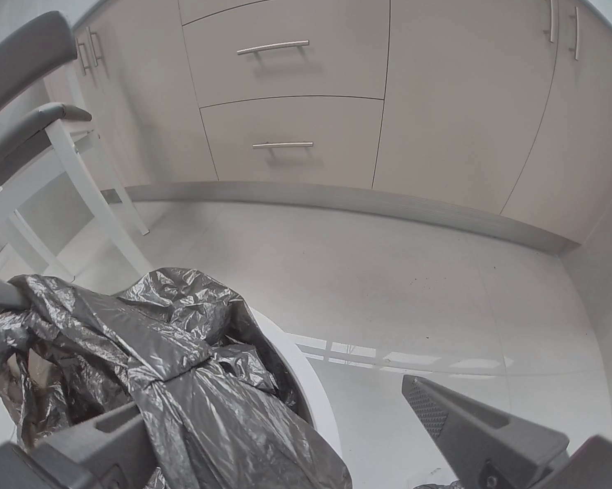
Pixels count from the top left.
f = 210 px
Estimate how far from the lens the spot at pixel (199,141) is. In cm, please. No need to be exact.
55 centimetres.
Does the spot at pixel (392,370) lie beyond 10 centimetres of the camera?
Yes.
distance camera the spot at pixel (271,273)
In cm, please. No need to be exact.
49 centimetres.
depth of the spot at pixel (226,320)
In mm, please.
134 millimetres.
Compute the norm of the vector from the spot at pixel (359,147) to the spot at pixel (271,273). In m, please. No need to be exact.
0.36 metres.
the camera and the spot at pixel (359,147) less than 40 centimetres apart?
No.
